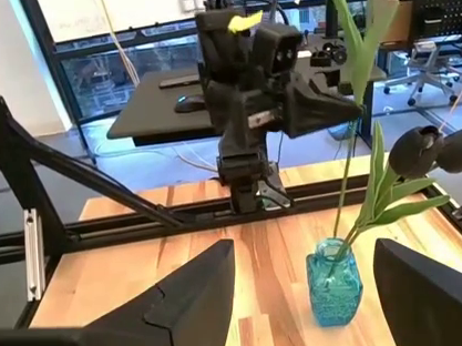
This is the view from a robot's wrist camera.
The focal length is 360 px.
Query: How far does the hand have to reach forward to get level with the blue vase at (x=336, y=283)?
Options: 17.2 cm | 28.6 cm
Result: 28.6 cm
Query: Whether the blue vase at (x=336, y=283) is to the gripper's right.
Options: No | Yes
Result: Yes
